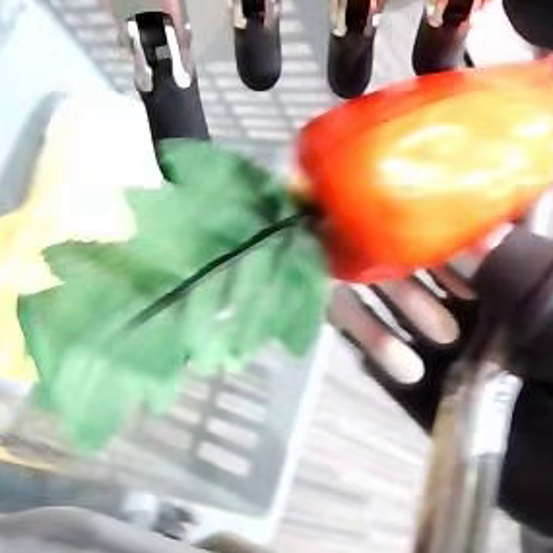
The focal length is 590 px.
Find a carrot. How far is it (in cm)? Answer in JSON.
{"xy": [422, 165], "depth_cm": 14.1}
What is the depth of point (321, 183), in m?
0.142
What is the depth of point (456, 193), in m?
0.143
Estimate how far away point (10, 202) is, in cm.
33.0
